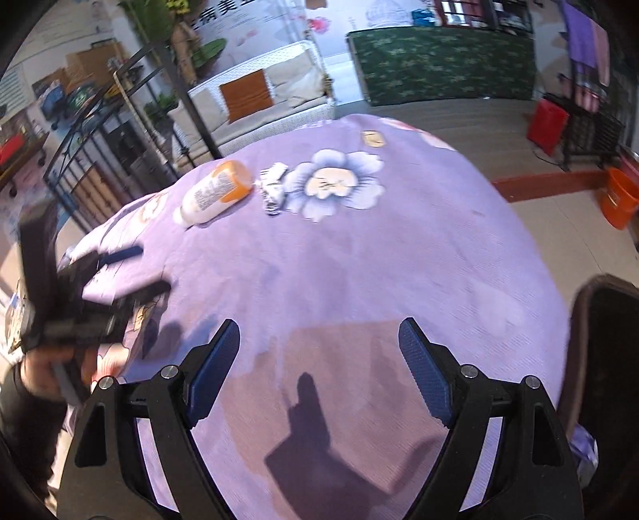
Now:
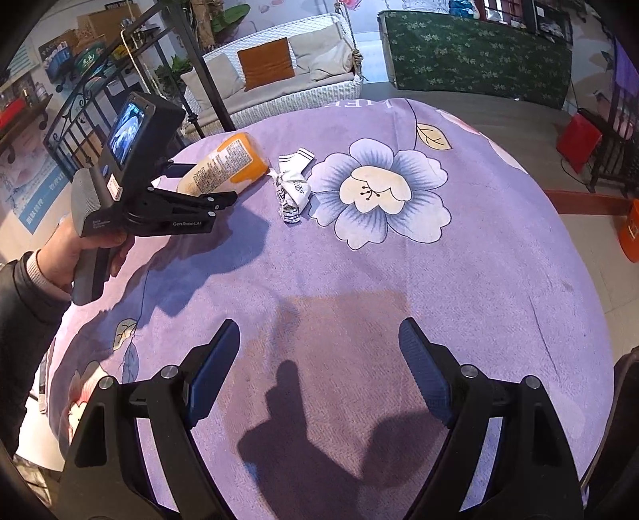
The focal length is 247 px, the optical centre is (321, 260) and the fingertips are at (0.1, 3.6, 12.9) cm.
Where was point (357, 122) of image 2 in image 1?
[318, 138]
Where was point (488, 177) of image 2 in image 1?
[414, 157]
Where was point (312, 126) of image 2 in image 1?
[285, 145]
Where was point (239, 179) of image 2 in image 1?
[228, 199]
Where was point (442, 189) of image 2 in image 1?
[378, 173]
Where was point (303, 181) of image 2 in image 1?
[279, 183]
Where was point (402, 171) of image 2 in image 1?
[350, 166]
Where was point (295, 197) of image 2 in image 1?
[274, 195]
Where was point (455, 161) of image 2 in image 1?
[389, 152]
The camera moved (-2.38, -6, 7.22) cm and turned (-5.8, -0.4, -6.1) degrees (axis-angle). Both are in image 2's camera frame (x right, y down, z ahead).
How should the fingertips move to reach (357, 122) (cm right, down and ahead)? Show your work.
Match in image 1: (318, 138)
Lens distortion: too large to triangulate
Estimated depth ~ 27.3 cm
Right of the camera ~ 4.5 cm
Down from the camera ~ -17.2 cm
Offset = (right, down, depth) - fingertips = (4.5, -17.2, 27.3) - (0.1, 3.6, 12.9) = (4.4, -20.8, 14.4) cm
Between the fingers? no
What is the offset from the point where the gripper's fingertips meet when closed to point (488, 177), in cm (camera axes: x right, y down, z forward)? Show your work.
Match in image 1: (414, 157)
Lens distortion: too large to triangulate
Estimated depth ~ 18.0 cm
Right of the camera ~ 15.4 cm
Down from the camera ~ -7.6 cm
Offset = (right, down, depth) - fingertips = (15.4, -7.6, 18.0) - (0.1, 3.6, 12.9) = (15.3, -11.2, 5.1) cm
Between the fingers? no
